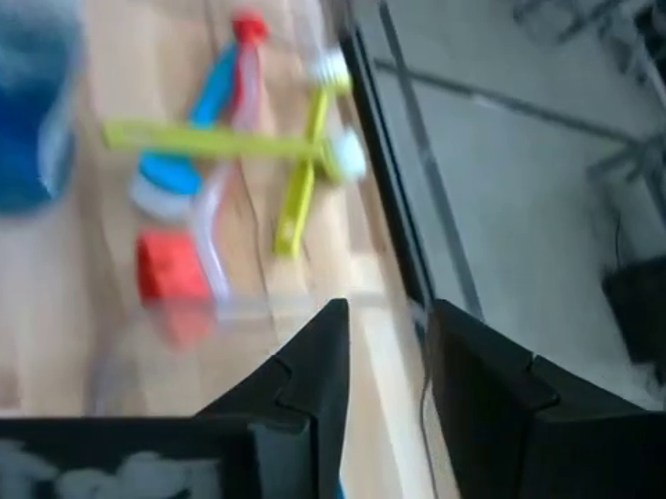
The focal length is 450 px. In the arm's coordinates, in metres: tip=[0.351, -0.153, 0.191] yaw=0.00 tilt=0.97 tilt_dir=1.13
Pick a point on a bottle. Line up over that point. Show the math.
Bottle: at (20, 35)
Spot straight below the gripper: (188, 416)
Offset right in the image ≈ -0.109 m
Offset up in the image ≈ 0.101 m
Image right, in the arm's axes = (cos(yaw), sin(yaw)) = (cos(0.00), sin(0.00)) = (1.000, 0.000)
Image up, in the arm's axes = (-sin(yaw), cos(yaw)) = (0.000, 1.000)
Move = offset right · image right + offset up · image up = -0.109 · (1.000, 0.000) + 0.101 · (0.000, 1.000) = (-0.109, 0.101) m
Target = tip + move = (0.351, -0.153) + (-0.109, 0.101) = (0.242, -0.052) m
Distance to move = √((-0.109)² + 0.101²) = 0.149 m
Lined up already (within 0.02 m)? 0.149 ≥ 0.02, so no
